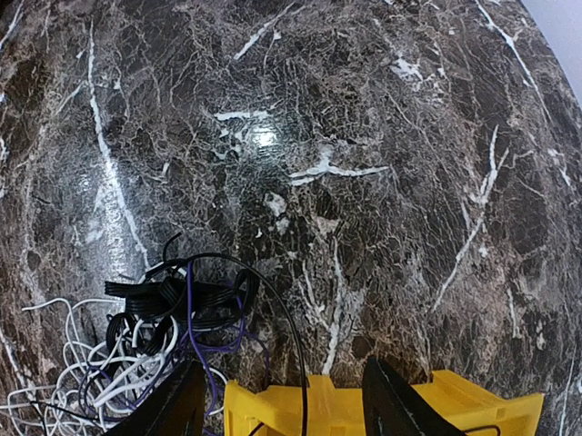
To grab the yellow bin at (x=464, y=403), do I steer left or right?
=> Right.
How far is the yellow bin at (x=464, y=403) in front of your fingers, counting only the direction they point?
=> Around 14 millimetres.
